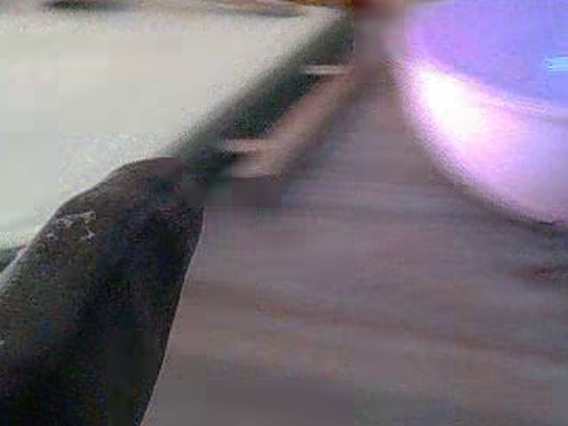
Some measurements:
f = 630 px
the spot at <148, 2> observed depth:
41.7 centimeters
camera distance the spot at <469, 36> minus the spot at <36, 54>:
-9.3 centimeters
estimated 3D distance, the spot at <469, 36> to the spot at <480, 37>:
0.6 centimeters
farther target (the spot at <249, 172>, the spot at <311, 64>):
The spot at <311, 64>
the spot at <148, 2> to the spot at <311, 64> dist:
14.7 centimeters
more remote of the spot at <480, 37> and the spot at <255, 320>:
The spot at <480, 37>
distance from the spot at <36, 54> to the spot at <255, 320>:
23.0 centimeters
